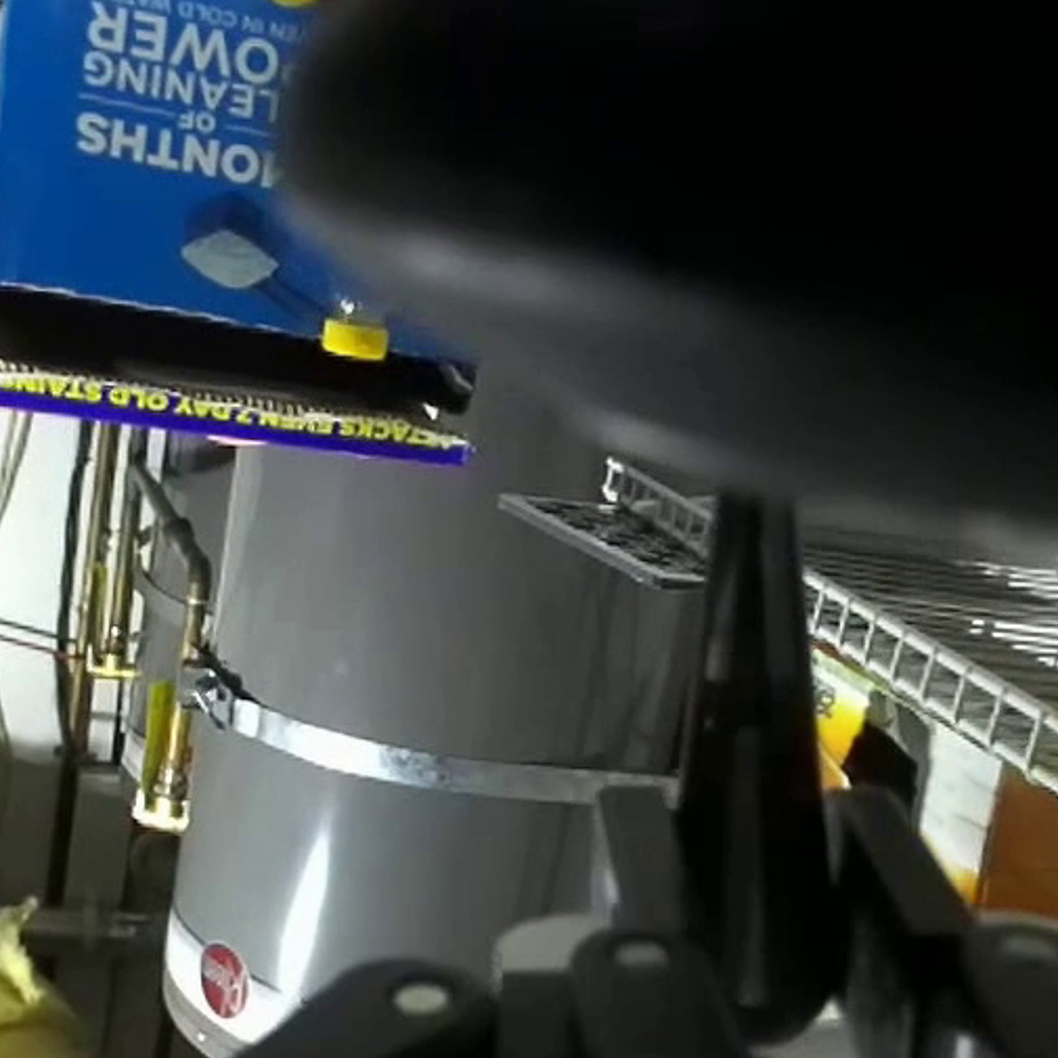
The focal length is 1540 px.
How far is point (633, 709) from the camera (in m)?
1.449
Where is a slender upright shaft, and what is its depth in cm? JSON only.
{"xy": [763, 728], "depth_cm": 16.1}
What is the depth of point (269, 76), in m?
0.863
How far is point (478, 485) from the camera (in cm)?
135.1
